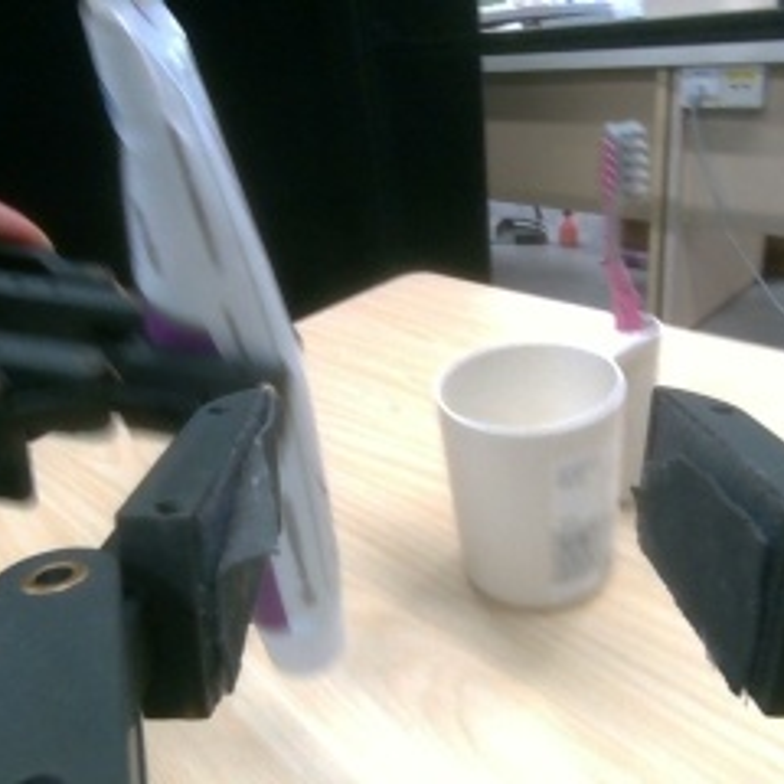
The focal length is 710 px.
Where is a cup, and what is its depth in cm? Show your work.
Location: (530, 396)
Edges: (530, 344), (530, 605)
Size in pixels = 605 − 344 = 261 px
Real size ≈ 11.3 cm
Depth = focal length × real size ÷ size in pixels = 710 × 11.3 ÷ 261 = 30.7 cm
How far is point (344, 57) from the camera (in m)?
1.078
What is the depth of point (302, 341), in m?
0.588
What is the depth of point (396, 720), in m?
0.270
